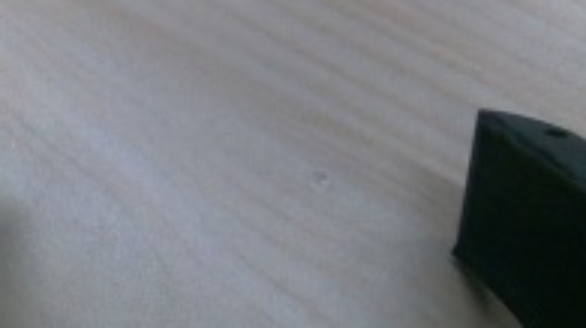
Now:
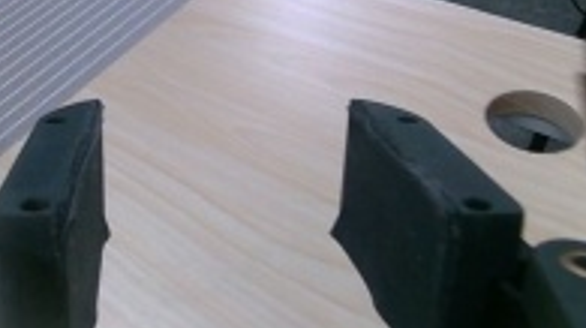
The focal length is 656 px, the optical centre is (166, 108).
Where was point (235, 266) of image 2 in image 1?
out of view
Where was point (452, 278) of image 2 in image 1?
on the gripper
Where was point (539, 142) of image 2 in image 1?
out of view
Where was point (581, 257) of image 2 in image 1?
on the gripper
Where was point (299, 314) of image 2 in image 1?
out of view
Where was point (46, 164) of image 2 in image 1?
on the gripper
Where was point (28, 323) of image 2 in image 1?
on the gripper
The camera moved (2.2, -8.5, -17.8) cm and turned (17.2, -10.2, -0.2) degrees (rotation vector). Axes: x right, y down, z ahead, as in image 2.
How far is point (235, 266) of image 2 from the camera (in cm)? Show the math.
Match in image 1: out of view, so can't triangulate
Depth by eye ≈ 32.4 cm
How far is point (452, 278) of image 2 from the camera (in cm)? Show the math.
Match in image 1: it moves with the camera, so can't triangulate
Depth by eye ≈ 7.6 cm
